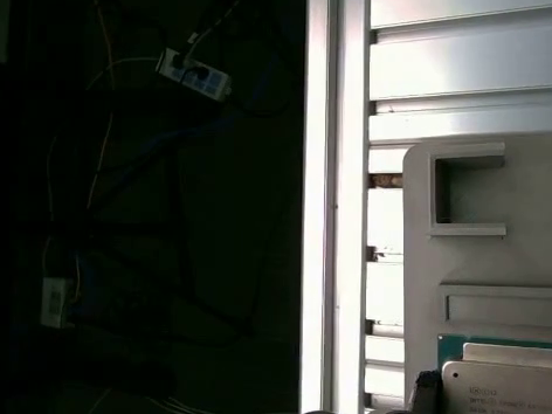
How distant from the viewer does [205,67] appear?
1.167m

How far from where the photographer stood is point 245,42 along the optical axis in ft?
3.703

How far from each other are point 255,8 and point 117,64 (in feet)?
1.392

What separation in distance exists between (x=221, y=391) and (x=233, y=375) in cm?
5.3

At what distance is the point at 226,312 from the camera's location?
1.136 m

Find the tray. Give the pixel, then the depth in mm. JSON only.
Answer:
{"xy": [544, 212], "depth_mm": 162}

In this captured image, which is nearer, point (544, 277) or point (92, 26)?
point (544, 277)

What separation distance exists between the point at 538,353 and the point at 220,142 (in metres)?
1.063

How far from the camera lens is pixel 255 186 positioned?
1108 mm

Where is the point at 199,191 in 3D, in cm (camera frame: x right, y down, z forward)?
(-19.0, -3.9, 118.0)

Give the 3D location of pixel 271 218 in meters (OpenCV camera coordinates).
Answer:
(-0.008, 0.026, 1.086)

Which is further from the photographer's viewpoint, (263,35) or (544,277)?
(263,35)

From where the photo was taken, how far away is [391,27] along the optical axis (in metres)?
0.219

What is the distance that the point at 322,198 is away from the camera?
0.215 metres

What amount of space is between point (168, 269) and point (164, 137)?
341 millimetres

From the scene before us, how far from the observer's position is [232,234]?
113.4cm

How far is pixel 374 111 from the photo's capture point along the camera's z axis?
225mm

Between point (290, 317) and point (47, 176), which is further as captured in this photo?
point (47, 176)
